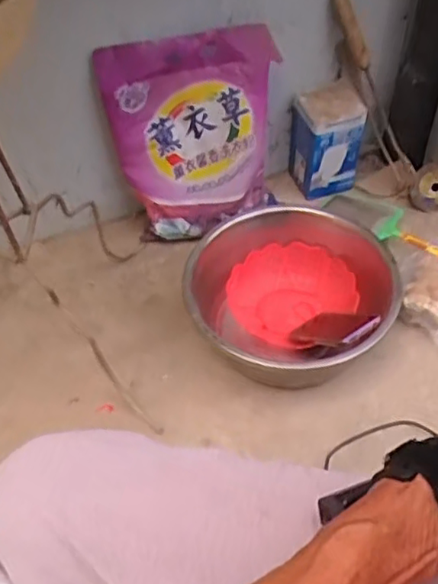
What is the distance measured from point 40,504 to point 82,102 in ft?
2.659

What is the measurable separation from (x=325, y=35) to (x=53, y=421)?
786 mm

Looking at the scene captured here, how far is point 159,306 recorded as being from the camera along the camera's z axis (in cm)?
104.9

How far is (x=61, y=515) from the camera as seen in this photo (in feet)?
1.148

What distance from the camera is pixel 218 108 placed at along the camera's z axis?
100.8 centimetres

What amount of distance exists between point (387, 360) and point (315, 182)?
383 mm

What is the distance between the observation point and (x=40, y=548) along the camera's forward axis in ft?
1.161

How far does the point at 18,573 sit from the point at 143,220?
34.58 inches

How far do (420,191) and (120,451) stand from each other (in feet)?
3.026

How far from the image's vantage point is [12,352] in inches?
39.80

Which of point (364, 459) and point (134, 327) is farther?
point (134, 327)

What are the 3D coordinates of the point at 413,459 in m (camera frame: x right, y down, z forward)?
(0.094, 0.082, 0.291)

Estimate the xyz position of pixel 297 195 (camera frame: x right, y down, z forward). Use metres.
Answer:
(0.161, -0.197, 1.260)

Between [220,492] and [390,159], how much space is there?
969 mm

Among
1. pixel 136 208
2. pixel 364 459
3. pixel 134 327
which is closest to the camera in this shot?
pixel 364 459

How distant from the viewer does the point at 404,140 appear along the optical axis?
115.7 cm

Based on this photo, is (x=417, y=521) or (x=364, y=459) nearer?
(x=417, y=521)

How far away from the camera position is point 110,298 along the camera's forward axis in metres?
1.075

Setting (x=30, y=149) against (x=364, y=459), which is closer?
(x=364, y=459)

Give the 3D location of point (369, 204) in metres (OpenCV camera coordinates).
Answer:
(0.284, -0.165, 1.157)

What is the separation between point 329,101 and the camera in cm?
107.9

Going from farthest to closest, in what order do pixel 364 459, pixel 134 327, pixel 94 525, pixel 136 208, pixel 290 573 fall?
pixel 136 208, pixel 134 327, pixel 364 459, pixel 94 525, pixel 290 573

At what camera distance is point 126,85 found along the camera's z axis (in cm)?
97.3
